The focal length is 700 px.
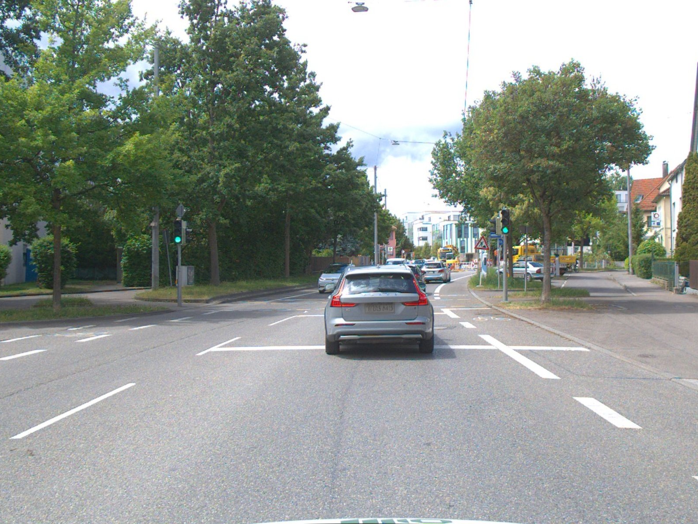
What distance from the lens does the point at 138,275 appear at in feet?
135

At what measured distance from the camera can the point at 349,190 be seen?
1869 inches

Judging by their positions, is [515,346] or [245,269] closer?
[515,346]

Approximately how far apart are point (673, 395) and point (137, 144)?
652 inches

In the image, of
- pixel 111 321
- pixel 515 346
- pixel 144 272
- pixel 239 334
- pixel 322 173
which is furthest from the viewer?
pixel 322 173

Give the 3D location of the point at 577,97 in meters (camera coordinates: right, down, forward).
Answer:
(7.31, -5.02, 22.42)

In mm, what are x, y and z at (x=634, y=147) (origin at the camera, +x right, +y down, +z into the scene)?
(8335, -3161, 20373)

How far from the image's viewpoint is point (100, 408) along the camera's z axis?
7.93m

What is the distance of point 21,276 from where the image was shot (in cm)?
4156

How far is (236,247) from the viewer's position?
48.4 m

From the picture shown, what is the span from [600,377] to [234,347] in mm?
6909

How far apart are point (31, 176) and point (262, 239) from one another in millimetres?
30868

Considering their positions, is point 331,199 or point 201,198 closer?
point 201,198

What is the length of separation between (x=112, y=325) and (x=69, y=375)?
9428mm

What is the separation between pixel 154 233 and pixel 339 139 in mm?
15588

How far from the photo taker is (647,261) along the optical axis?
179 feet

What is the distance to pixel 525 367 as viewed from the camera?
10424 mm

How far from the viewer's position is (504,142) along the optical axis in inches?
829

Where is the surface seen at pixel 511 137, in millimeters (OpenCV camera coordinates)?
(4835, -3520, 20790)

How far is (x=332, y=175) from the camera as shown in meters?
44.2

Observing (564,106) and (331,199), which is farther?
(331,199)

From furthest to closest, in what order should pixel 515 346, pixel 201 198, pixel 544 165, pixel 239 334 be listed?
pixel 201 198 → pixel 544 165 → pixel 239 334 → pixel 515 346

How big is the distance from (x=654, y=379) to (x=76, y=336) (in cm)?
1275
